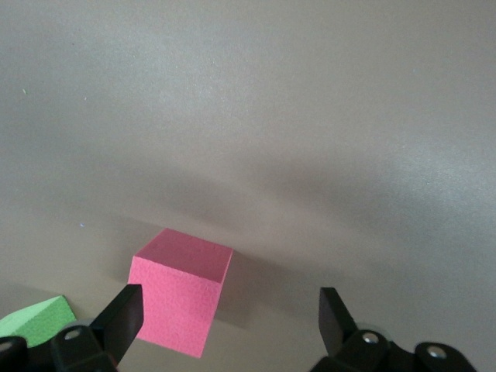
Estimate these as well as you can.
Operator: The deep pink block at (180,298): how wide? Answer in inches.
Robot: 2.4 in
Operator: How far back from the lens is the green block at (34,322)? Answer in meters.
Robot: 0.240 m
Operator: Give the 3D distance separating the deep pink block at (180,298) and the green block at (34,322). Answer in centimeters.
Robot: 14.0 cm
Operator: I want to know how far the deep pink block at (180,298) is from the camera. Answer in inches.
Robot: 7.7 in
